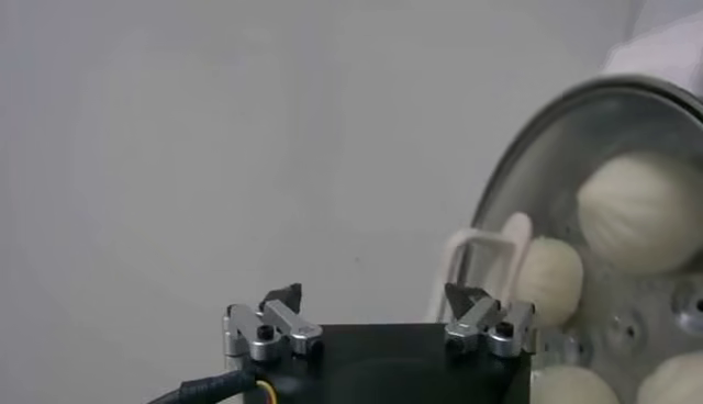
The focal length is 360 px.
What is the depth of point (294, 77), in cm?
52.7
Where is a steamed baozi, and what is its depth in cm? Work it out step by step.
Position in the image: (643, 212)
Edge pixels: (639, 152), (639, 275)
Span in the image = 275 − 152 = 123 px
Physical span ≈ 7.6 cm
Distance from the camera = focal length × physical span / span in the image = 360 × 7.6 / 123 = 22.2 cm
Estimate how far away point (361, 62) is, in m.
0.52
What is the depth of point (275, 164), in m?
0.54
